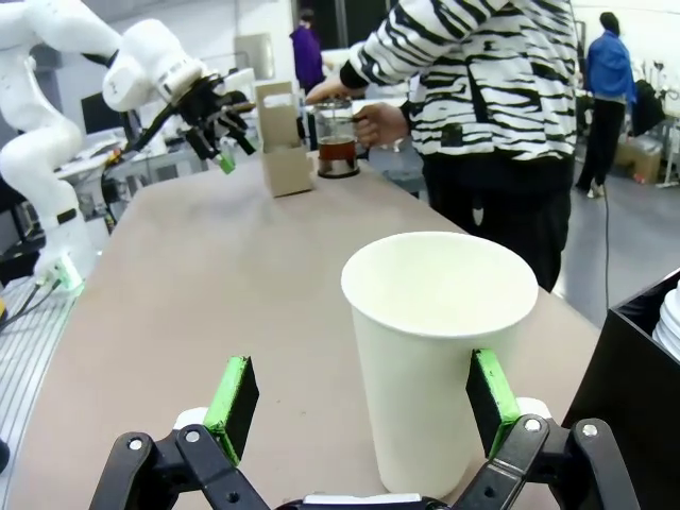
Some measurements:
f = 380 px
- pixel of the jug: (x=337, y=138)
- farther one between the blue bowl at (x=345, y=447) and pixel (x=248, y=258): not in the image
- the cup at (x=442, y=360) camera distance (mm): 142
